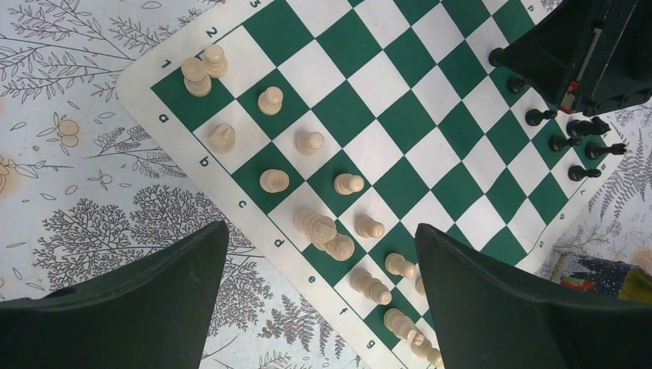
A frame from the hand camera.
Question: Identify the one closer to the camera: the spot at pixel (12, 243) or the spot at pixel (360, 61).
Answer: The spot at pixel (12, 243)

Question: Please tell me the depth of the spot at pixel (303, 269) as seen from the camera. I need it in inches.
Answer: 9.5 inches

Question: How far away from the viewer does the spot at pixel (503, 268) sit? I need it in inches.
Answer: 3.7 inches

